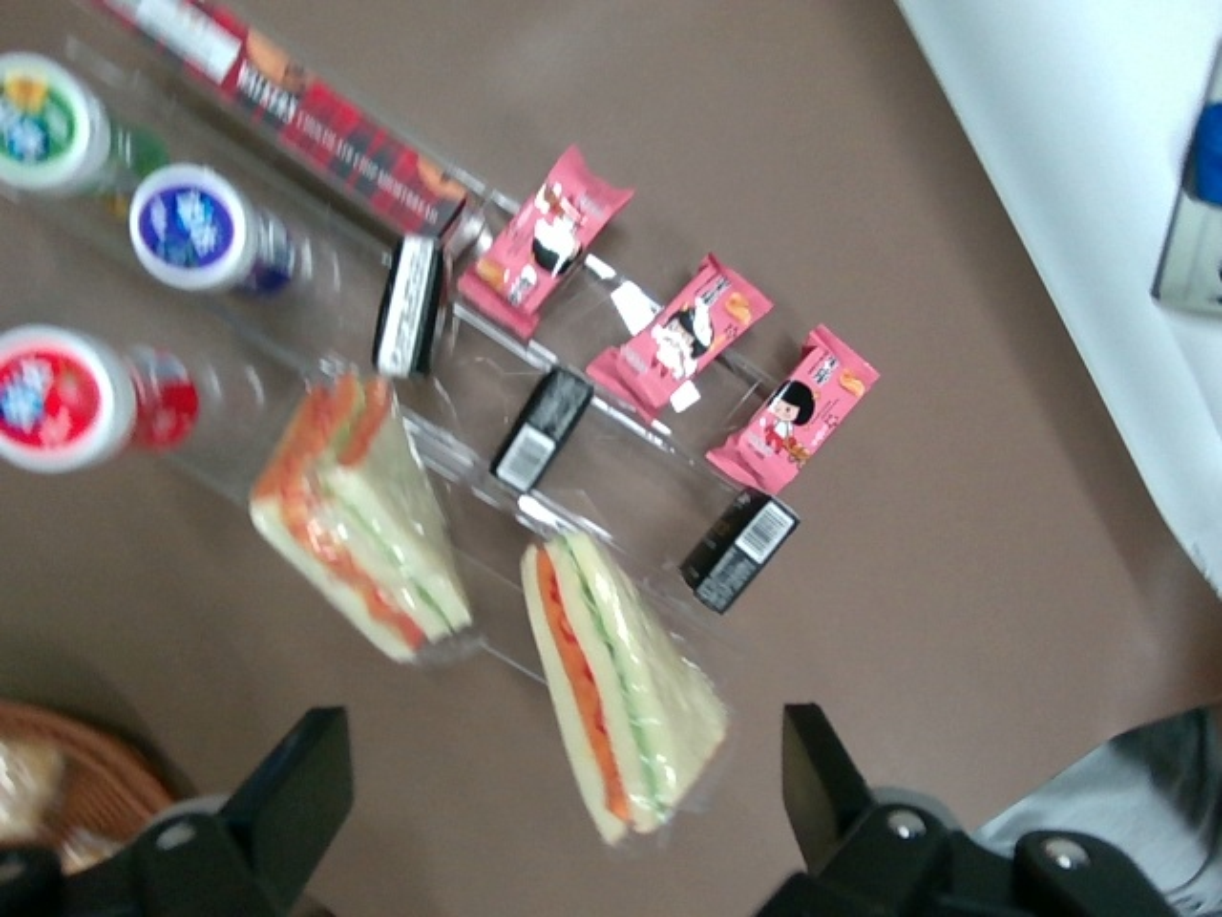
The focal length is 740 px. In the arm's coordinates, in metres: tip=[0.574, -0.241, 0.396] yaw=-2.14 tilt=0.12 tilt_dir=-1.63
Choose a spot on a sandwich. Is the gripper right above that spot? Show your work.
Sandwich: at (642, 717)
Where the gripper would land: (555, 493)
Gap right in the image: about 0.035 m
Gap up in the image: about -0.076 m
Image right, in the arm's axes = (cos(yaw), sin(yaw)) = (cos(-2.14), sin(-2.14)) = (-0.539, -0.842)
Image up, in the arm's axes = (-sin(yaw), cos(yaw)) = (0.842, -0.539)
Move = gap right * image right + gap up * image up = 0.035 * (-0.539, -0.842) + (-0.076) * (0.842, -0.539) = (-0.083, 0.011) m
New position = tip + move = (0.574, -0.241) + (-0.083, 0.011) = (0.491, -0.230) m
Length of the move = sqrt((-0.083)^2 + 0.011^2) = 0.084 m
Lined up (within 0.02 m)? 0.084 >= 0.02, so no
